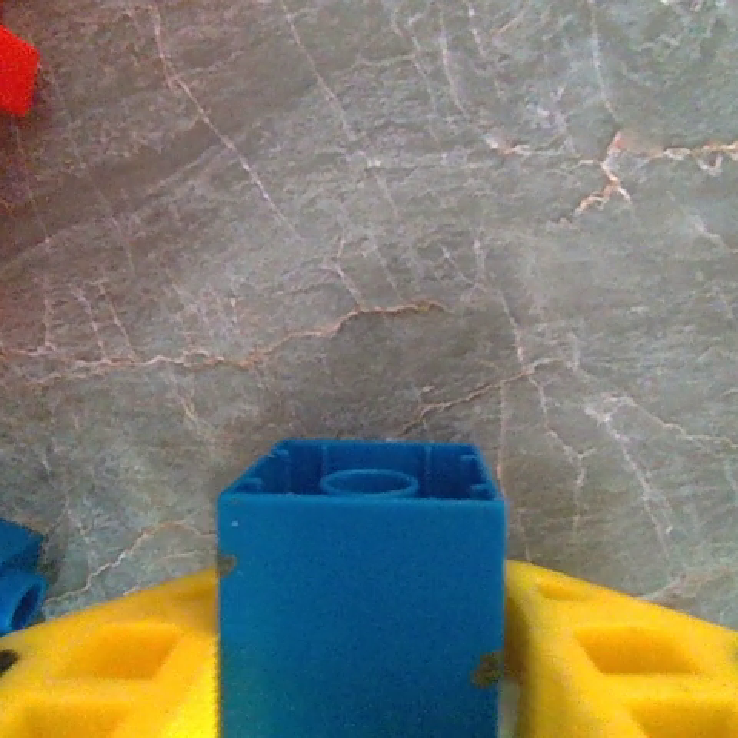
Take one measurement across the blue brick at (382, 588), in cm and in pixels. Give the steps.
Real size: about 3.1 cm
Edge pixels: (220, 588), (503, 588)
Size in the image = 503 - 220 = 283 px
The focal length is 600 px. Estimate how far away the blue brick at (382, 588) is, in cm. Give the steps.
Distance from the camera = focal length * real size / size in the image = 600 * 3.1 / 283 = 6.6 cm
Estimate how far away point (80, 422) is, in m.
0.099
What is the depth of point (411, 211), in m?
0.093
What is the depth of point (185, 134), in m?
0.094
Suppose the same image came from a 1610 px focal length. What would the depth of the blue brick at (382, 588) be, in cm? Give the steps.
Distance from the camera = focal length * real size / size in the image = 1610 * 3.1 / 283 = 17.6 cm
